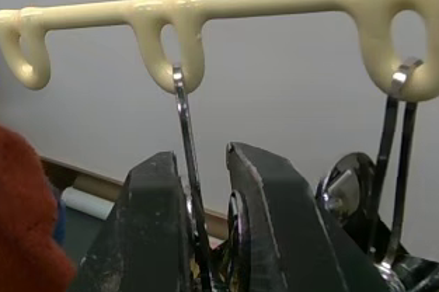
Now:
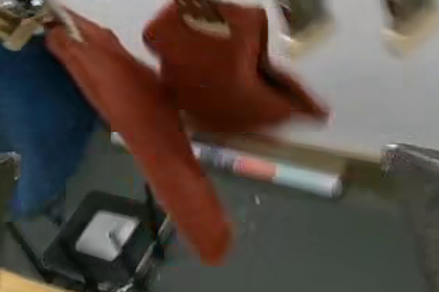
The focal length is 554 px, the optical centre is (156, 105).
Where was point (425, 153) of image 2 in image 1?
on the gripper
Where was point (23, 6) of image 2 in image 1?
moved
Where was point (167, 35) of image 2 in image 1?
moved
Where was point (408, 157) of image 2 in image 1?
on the gripper
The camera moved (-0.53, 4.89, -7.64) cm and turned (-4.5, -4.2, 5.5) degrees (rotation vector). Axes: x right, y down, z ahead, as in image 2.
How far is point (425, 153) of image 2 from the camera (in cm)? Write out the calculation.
Same point in image 1: it moves with the camera, so can't triangulate
Depth by eye ≈ 9.5 cm
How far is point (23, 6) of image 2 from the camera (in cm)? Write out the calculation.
Same point in image 1: it moved, so can't triangulate
Depth by eye ≈ 30.1 cm
